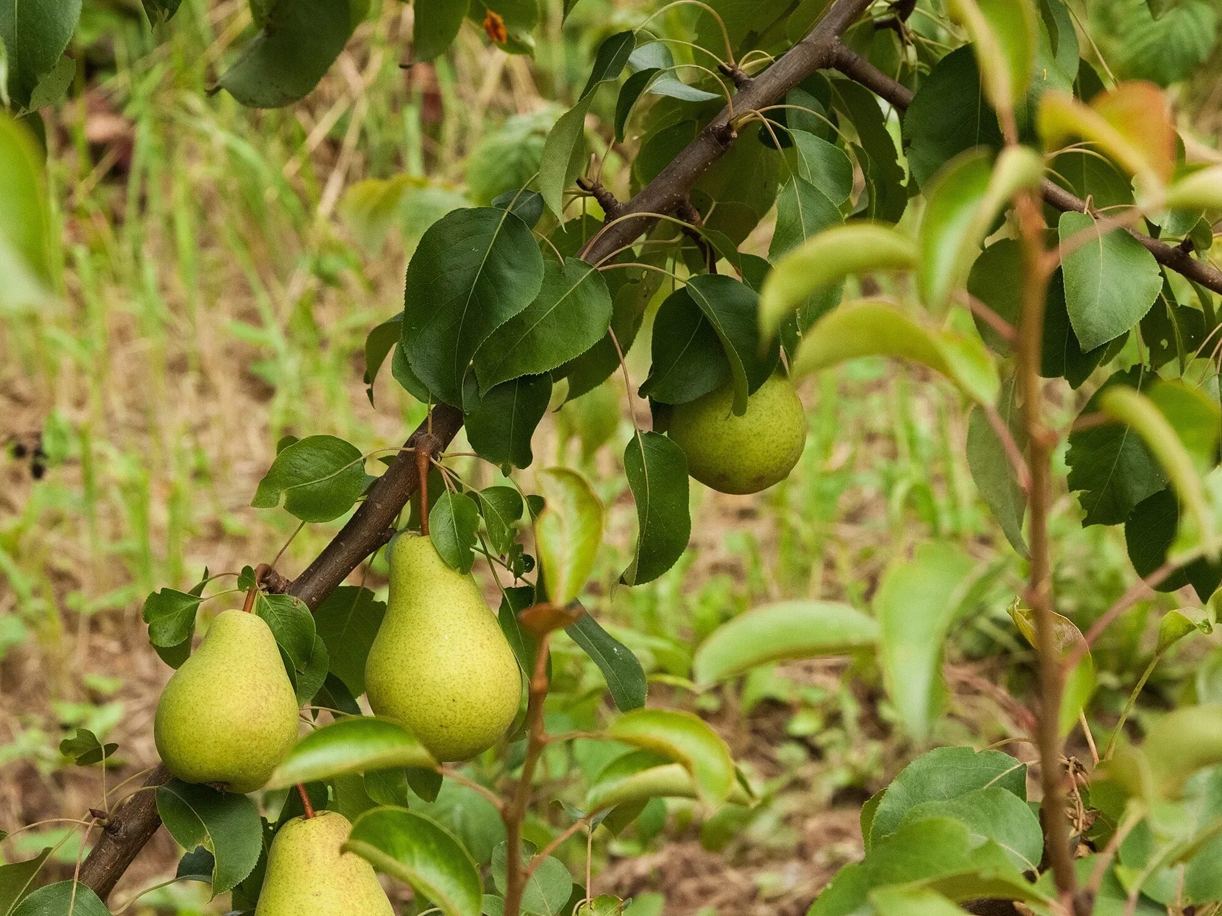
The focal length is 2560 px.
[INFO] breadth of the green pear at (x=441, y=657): 6.3 centimetres.
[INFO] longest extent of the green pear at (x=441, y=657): 9.9 centimetres.
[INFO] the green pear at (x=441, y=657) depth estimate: 109.0 centimetres.
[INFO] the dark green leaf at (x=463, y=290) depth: 109.2 centimetres.
